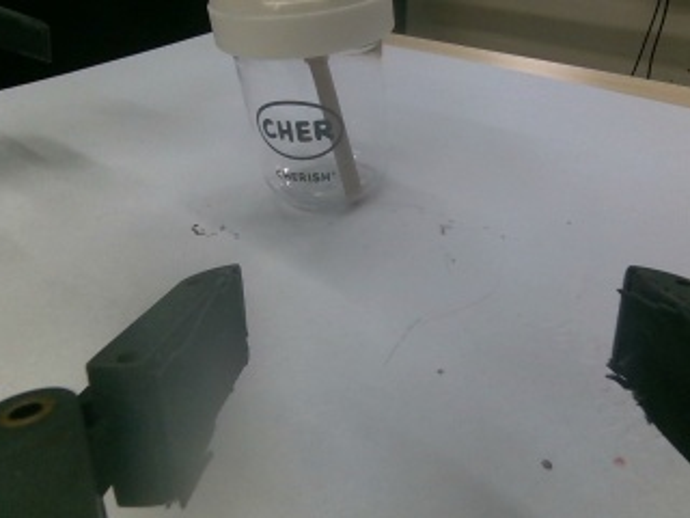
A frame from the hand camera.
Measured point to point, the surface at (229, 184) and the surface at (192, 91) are 185 mm apart.
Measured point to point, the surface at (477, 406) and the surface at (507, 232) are 102 mm apart.
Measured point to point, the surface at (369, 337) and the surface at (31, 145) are 333 mm apart.
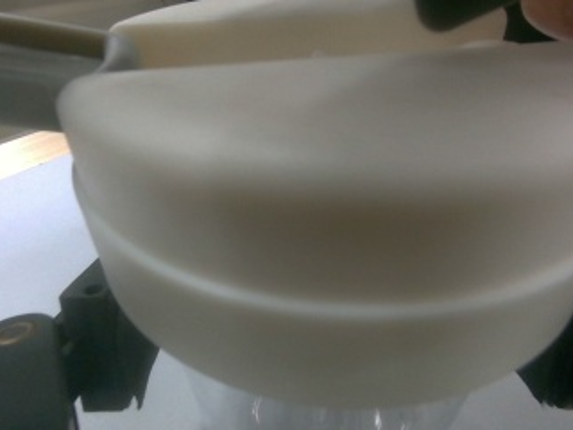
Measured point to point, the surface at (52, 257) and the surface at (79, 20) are 1300 mm apart.
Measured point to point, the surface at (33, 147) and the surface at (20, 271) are 181 mm apart.
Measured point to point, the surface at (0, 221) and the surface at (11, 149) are 140 mm apart.
